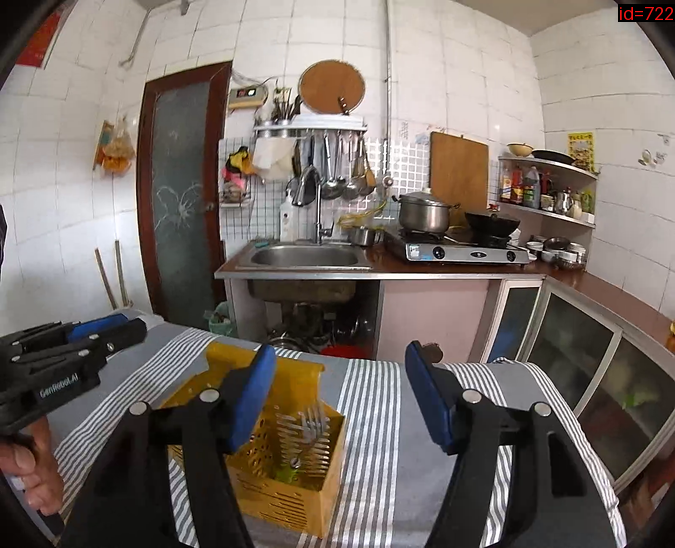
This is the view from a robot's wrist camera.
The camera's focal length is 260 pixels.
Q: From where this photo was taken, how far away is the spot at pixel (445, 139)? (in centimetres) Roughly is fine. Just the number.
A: 132
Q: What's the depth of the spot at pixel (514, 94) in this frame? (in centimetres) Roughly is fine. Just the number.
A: 123
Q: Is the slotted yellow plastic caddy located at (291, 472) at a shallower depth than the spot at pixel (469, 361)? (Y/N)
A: Y.
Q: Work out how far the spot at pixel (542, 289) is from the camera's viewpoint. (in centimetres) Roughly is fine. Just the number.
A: 105
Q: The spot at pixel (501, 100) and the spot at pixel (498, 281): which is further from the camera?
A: spot at pixel (501, 100)
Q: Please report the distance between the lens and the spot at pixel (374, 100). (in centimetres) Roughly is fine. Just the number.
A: 123
